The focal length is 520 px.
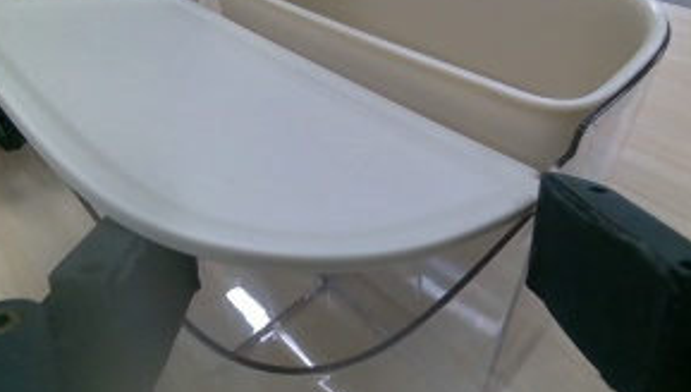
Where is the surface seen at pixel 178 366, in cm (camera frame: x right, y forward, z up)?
(-7.3, 22.5, -7.4)

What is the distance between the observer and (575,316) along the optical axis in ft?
0.293

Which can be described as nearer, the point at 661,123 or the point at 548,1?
the point at 548,1

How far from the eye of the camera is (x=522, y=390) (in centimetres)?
21.1

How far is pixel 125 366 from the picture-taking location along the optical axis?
0.236 ft

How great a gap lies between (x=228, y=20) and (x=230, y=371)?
14.5cm

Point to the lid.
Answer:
(233, 127)

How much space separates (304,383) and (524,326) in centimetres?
9.7

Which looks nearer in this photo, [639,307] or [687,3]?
[639,307]

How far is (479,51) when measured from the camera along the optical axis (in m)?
0.204

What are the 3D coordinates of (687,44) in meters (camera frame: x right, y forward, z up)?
(0.252, 0.390, 0.113)

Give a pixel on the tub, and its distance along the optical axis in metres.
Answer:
[436, 5], 0.207 metres

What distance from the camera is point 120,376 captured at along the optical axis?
0.236ft

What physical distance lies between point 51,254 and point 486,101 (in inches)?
9.99

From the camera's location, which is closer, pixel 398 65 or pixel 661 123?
pixel 398 65

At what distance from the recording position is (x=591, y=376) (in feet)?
0.699

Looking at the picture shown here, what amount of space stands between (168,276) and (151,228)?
1.0 centimetres

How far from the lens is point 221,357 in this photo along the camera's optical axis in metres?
0.228

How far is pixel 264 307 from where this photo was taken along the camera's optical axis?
244mm

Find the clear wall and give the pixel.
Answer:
(376, 364)
